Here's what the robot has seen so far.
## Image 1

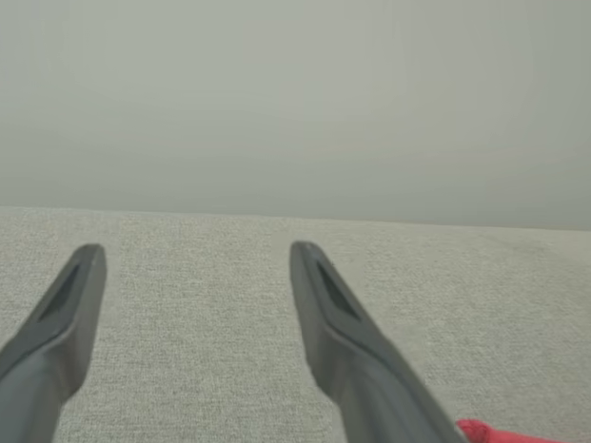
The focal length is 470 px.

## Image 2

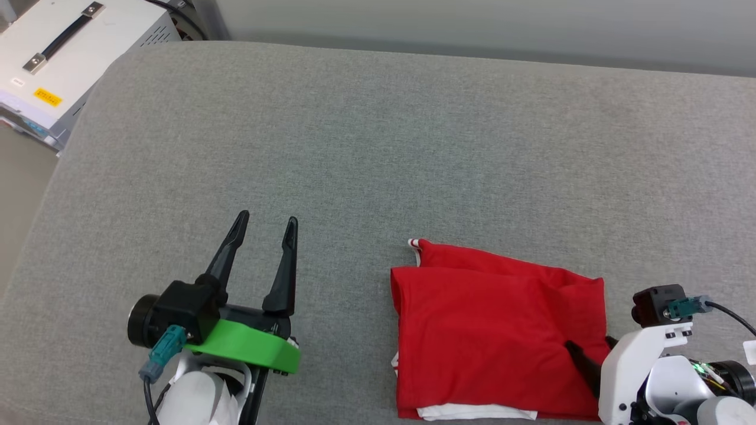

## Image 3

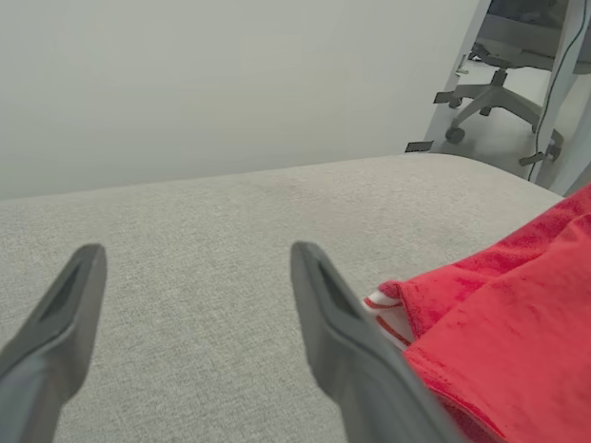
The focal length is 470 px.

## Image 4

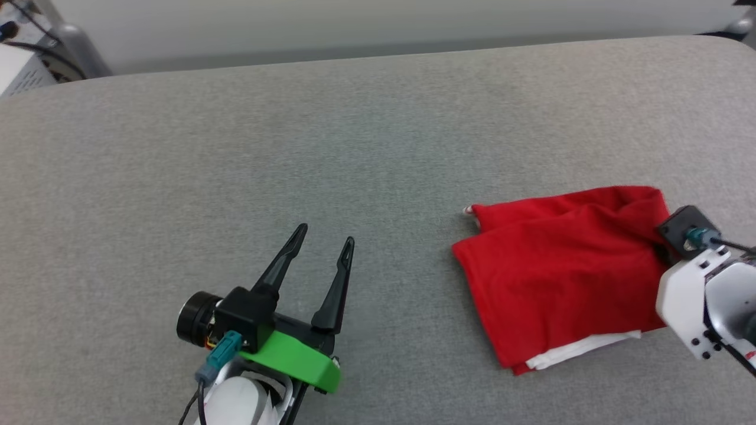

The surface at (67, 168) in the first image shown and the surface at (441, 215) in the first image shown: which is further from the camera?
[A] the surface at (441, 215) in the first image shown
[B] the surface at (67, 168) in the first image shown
A
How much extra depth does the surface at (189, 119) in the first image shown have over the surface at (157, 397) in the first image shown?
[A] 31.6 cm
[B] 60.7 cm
A
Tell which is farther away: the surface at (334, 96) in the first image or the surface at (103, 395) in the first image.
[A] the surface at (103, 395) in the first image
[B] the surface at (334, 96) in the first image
B
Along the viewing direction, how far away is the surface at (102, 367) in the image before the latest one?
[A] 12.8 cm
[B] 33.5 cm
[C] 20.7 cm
C
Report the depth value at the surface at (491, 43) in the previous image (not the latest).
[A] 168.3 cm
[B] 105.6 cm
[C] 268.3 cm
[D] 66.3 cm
A
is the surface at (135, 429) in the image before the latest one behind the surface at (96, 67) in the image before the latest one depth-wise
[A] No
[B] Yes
A
